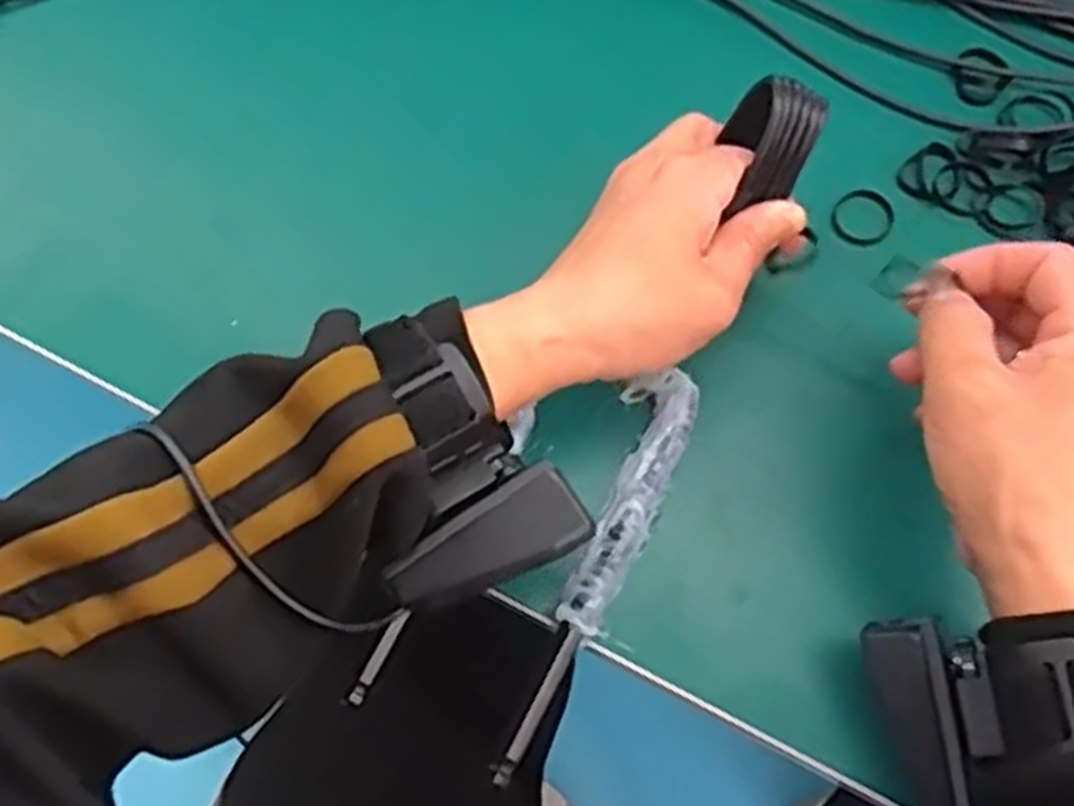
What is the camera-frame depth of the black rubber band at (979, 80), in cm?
47.9
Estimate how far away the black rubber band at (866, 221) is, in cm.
45.5
